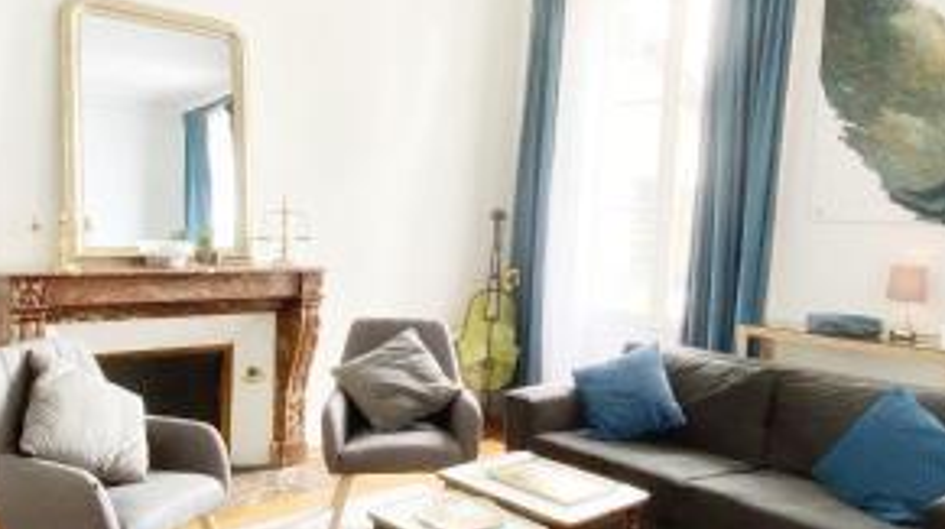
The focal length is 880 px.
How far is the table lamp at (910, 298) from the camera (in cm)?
381.6
